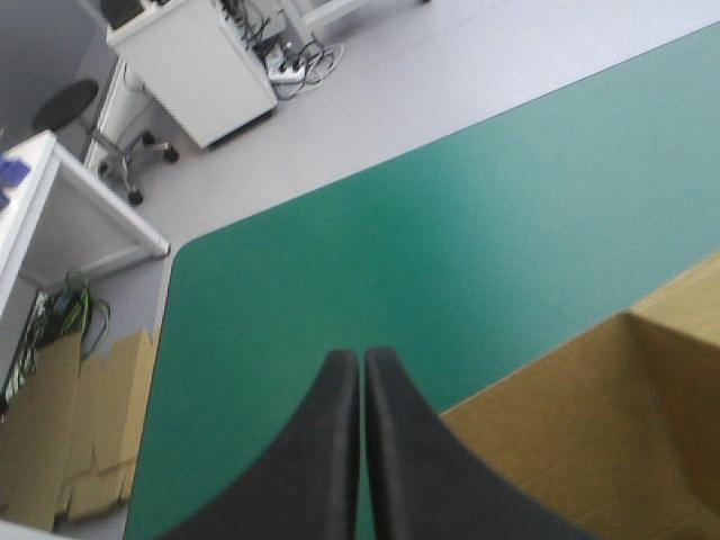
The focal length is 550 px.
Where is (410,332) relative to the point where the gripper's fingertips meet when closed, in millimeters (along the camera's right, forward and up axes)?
(41, 317, -40)

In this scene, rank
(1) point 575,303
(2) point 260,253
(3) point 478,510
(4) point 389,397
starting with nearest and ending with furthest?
1. (3) point 478,510
2. (4) point 389,397
3. (1) point 575,303
4. (2) point 260,253

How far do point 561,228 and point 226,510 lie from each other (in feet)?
1.336

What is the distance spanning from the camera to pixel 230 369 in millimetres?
495

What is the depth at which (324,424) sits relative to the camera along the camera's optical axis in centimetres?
8.6

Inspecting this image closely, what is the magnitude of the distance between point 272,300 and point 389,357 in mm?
421

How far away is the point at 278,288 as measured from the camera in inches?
20.71

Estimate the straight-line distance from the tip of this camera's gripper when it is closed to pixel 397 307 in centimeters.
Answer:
33.7

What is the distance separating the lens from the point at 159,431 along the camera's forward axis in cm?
49.1

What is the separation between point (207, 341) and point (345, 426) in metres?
0.467

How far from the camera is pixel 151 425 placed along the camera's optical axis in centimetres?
50.0

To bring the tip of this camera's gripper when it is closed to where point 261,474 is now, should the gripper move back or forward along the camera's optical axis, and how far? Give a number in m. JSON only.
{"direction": "back", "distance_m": 0.047}

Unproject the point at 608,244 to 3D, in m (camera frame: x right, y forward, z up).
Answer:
(0.183, 0.406, -0.002)

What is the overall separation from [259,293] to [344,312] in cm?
10.2

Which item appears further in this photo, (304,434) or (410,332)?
(410,332)

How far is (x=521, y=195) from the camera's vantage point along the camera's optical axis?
46.4 centimetres

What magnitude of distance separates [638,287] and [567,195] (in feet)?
0.318

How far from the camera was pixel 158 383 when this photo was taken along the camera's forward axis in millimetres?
524

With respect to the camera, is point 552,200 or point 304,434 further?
point 552,200

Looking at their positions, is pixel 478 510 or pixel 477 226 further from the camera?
pixel 477 226

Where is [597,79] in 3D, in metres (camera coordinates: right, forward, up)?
(0.214, 0.496, 0.144)

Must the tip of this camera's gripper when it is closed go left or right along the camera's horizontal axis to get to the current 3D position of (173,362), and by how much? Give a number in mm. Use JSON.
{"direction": "left", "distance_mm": 174}

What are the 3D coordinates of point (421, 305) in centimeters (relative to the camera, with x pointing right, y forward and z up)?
(5.3, 44.7, -5.1)

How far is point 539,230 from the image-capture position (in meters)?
0.438

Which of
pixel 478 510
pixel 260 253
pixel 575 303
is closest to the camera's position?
pixel 478 510

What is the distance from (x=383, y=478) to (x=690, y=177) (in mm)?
418

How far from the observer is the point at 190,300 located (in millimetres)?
572
